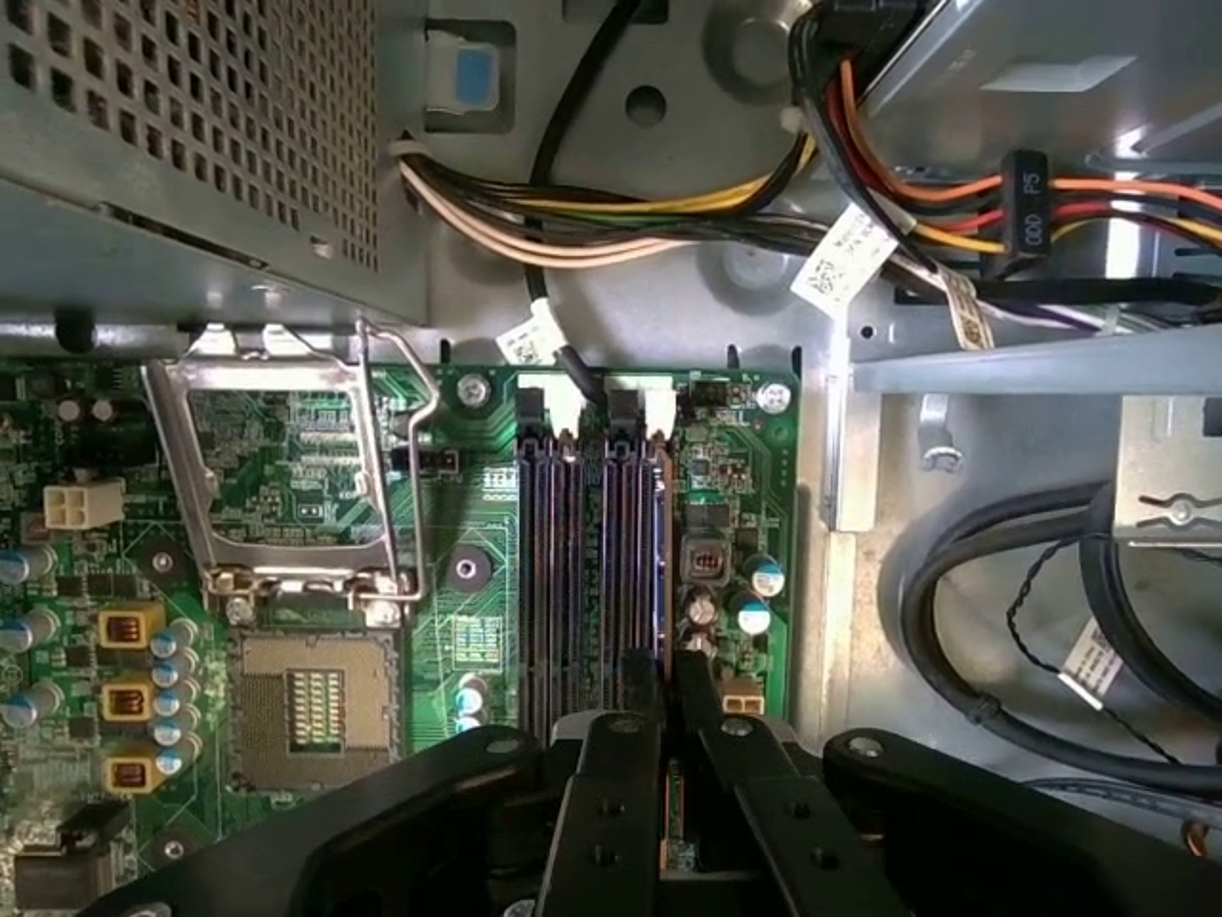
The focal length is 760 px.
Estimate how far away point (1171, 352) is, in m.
0.08
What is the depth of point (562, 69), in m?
0.18
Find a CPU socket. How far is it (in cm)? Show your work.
Pixel: (308, 709)
Opposite edges: (233, 712), (398, 712)
Apparent span = 398 - 233 = 165 px
Actual span: about 4.1 cm
Distance from the camera = focal length * actual span / apparent span = 760 * 4.1 / 165 = 18.9 cm
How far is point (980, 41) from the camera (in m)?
0.11
